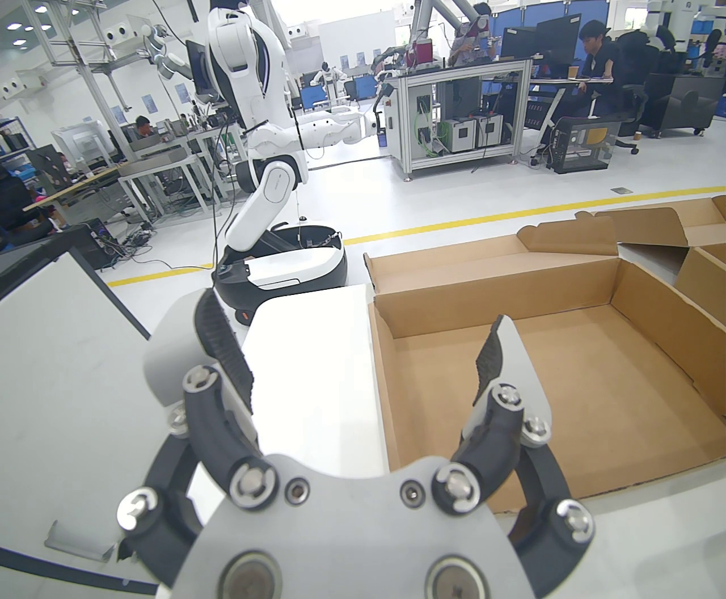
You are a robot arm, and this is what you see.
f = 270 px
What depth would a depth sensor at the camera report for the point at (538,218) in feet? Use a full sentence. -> In this image, the depth of the point at (538,218) is roughly 6.2 feet.
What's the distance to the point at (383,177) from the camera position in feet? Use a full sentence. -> The distance from the camera to the point at (383,177) is 9.8 feet.
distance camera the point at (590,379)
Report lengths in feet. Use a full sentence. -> From the lens, the point at (590,379) is about 0.9 feet away.
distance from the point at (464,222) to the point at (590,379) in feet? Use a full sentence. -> The real-world distance between the point at (464,222) and the point at (590,379) is approximately 6.4 feet.
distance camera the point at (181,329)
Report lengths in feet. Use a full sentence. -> In this image, the depth of the point at (181,329) is roughly 0.3 feet.
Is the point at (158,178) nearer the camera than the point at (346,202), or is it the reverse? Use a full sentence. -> Between the point at (158,178) and the point at (346,202), the one that comes first in depth is the point at (346,202).
